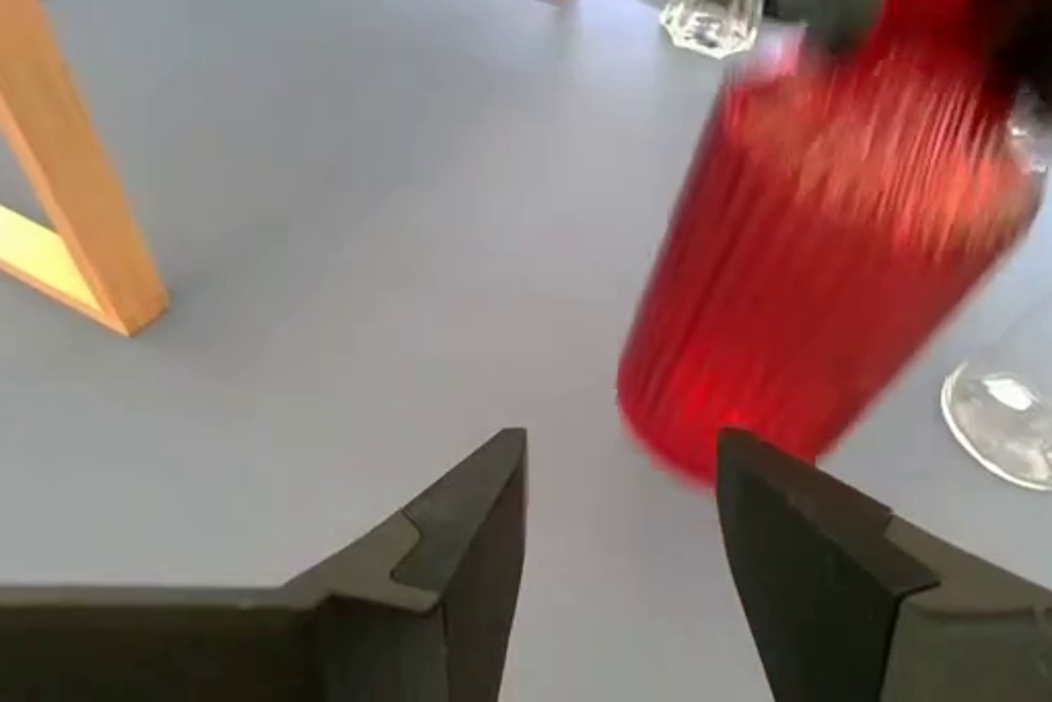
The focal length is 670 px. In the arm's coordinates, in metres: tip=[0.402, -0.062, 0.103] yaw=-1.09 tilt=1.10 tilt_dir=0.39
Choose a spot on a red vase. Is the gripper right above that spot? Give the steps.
Red vase: at (855, 206)
Spot straight below the gripper: (526, 661)
Gap right in the picture ≈ 0.035 m
Gap up in the picture ≈ 0.033 m
Picture right, in the arm's axes = (cos(yaw), sin(yaw)) = (cos(-1.09), sin(-1.09)) = (0.462, -0.887)
Picture up, in the arm's axes = (-sin(yaw), cos(yaw)) = (0.887, 0.462)
Move = gap right × picture right + gap up × picture up = 0.035 × (0.462, -0.887) + 0.033 × (0.887, 0.462) = (0.045, -0.016) m
Target = tip + move = (0.402, -0.062) + (0.045, -0.016) = (0.447, -0.078) m
Distance to move = √(0.045² + (-0.016)²) = 0.048 m
Lined up (within 0.02 m)? 0.048 ≥ 0.02, so no
